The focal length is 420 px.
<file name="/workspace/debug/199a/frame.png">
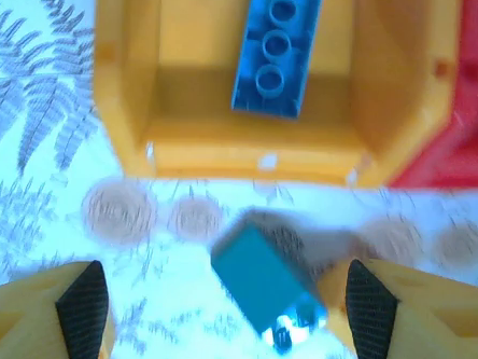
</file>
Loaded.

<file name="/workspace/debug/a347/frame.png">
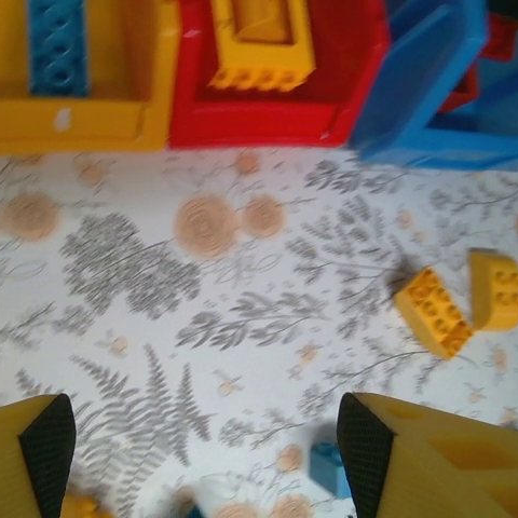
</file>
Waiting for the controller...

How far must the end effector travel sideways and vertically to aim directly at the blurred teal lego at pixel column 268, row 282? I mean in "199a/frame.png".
right 0.023 m, down 0.085 m

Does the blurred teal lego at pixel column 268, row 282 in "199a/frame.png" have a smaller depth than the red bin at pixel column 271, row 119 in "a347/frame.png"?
yes

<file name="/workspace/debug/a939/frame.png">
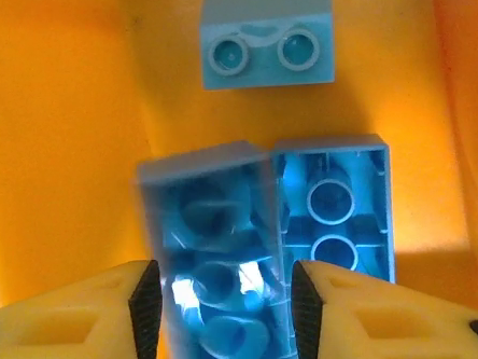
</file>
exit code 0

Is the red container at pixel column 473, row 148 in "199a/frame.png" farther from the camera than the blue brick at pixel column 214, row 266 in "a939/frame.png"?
yes

